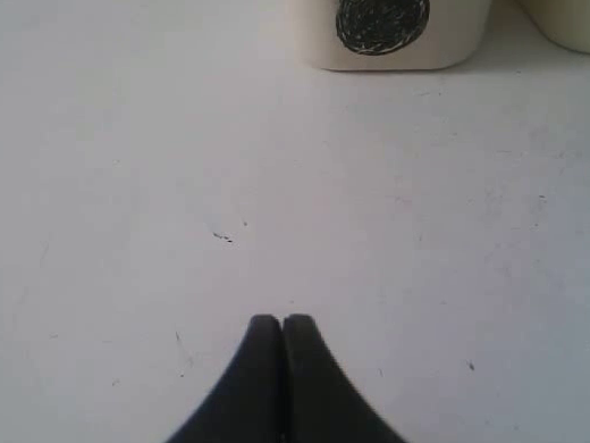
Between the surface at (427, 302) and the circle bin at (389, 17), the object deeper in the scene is the circle bin at (389, 17).
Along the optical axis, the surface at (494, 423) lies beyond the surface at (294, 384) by 153 millimeters.
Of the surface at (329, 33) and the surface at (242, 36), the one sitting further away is the surface at (242, 36).
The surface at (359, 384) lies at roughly 256 millimeters from the camera.
